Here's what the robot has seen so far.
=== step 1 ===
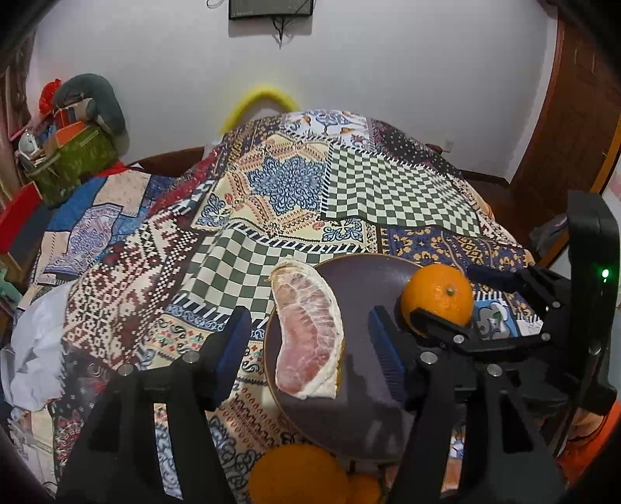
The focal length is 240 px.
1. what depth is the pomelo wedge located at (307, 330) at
17.3 cm
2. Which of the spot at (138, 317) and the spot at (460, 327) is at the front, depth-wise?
the spot at (460, 327)
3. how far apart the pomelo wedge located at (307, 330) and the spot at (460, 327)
10.9 cm
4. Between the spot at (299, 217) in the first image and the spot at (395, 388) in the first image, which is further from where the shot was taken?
the spot at (299, 217) in the first image
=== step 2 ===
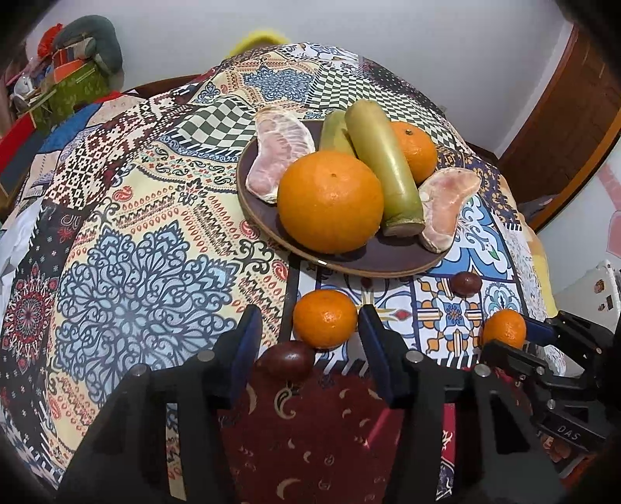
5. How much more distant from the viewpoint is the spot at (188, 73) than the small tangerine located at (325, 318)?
83.9 cm
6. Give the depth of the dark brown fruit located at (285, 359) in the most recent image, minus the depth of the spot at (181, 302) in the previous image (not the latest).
-7.5 cm
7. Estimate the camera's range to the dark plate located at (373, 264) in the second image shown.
14.5 cm
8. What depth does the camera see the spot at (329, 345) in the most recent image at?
11.3 cm
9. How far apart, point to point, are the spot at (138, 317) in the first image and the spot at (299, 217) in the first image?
22.8 cm
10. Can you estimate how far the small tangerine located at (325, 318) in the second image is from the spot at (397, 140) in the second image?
14.0 cm
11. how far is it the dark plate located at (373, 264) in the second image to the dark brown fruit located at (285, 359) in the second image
7.8 cm
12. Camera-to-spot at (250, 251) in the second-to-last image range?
25.4 cm
